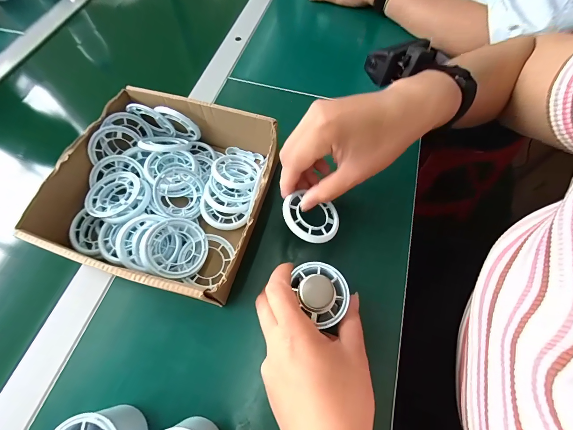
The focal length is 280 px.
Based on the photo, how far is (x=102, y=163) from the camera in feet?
1.001

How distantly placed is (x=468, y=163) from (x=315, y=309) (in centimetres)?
78.1

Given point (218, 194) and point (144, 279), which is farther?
point (218, 194)

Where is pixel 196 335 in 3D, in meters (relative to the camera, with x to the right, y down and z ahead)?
(-0.089, 0.119, 0.272)

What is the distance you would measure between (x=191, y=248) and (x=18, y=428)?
1.065 ft

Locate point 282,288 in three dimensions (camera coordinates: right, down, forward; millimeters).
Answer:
(-3, 59, 219)

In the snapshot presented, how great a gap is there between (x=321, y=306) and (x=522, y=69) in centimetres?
32.5

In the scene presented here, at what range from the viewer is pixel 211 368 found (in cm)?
26.0

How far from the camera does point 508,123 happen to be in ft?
1.055

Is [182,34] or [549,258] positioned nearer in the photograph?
[549,258]

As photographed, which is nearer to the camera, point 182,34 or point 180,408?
point 180,408

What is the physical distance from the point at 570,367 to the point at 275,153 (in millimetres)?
252

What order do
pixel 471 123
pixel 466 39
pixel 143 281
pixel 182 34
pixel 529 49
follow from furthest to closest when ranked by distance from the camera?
pixel 182 34 → pixel 466 39 → pixel 471 123 → pixel 529 49 → pixel 143 281

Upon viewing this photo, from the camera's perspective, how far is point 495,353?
0.628ft

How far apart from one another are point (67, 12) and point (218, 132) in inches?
25.56

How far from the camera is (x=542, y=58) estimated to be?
0.278 meters

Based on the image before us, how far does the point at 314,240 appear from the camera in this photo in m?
0.251

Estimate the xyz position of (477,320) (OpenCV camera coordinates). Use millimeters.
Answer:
(155, 86, 224)

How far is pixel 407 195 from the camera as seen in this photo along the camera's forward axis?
1.067 feet

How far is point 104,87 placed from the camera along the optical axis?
0.802 meters

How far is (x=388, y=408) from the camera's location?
263 mm

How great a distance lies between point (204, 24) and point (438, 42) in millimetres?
656

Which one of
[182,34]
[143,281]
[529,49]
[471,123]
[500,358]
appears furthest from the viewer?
[182,34]
